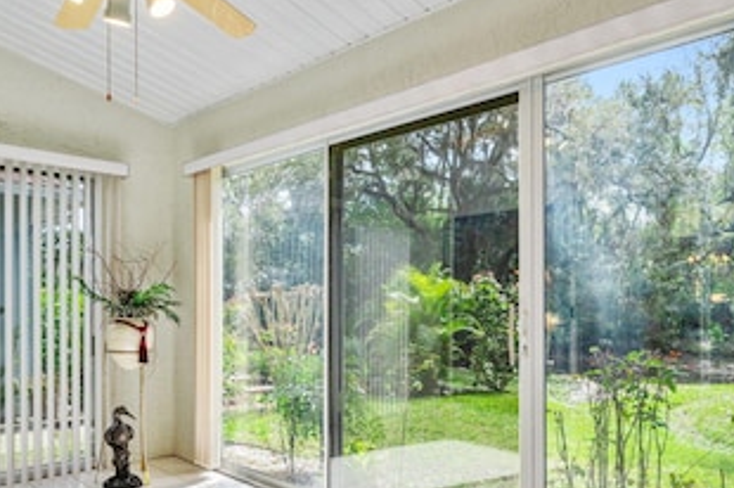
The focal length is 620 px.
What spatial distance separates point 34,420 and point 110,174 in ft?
5.98

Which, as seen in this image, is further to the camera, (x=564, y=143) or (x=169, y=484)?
(x=169, y=484)

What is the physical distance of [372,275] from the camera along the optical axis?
3.53 metres

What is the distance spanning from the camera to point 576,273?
2.60m

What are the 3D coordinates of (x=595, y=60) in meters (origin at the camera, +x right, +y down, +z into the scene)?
(0.93, -0.74, 2.60)

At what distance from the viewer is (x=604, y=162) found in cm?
256

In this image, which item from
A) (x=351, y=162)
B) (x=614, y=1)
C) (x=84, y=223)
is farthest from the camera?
(x=84, y=223)

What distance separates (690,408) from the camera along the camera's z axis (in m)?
2.24

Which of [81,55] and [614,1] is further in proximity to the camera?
[81,55]

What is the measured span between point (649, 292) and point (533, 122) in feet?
2.94

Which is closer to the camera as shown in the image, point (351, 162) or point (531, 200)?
point (531, 200)

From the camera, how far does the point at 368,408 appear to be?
11.5 feet

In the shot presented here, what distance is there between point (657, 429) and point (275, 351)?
8.33ft

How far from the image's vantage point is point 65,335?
14.3 feet

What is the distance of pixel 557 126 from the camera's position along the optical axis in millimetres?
2736

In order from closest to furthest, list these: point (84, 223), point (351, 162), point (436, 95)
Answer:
point (436, 95) < point (351, 162) < point (84, 223)

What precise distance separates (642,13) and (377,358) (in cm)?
210

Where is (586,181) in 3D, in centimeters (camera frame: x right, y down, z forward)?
(91, -25, 261)

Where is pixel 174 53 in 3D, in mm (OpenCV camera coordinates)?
(-1186, -1154, 3925)

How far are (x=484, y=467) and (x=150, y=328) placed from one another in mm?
2597

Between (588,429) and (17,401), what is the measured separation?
3.70m

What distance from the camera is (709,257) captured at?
7.27 feet

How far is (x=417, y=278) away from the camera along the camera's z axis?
3253mm
